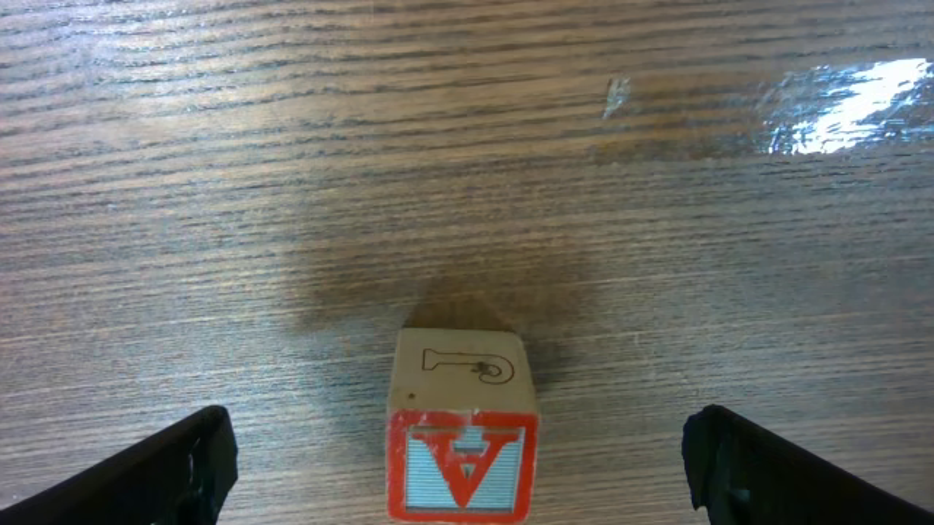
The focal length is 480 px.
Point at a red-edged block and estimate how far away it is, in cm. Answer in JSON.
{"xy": [432, 428], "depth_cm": 8.9}
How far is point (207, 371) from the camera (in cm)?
11.7
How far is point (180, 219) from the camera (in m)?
0.10
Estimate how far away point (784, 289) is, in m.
0.11
